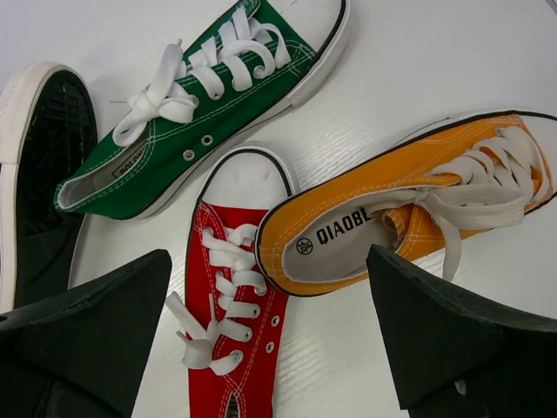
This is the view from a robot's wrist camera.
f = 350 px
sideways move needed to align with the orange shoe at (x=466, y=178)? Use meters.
About 0.111 m right, I think.
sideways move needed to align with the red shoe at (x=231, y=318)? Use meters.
About 0.026 m left, I think.
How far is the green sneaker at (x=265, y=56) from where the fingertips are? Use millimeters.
My estimate: 141 mm.
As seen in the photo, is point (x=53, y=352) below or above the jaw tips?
In the photo, point (x=53, y=352) is below the jaw tips.
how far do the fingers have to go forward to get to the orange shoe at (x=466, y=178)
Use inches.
Around 2.2 in forward.
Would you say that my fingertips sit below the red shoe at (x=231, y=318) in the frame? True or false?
False.
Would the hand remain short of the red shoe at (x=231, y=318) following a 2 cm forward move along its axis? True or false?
False.
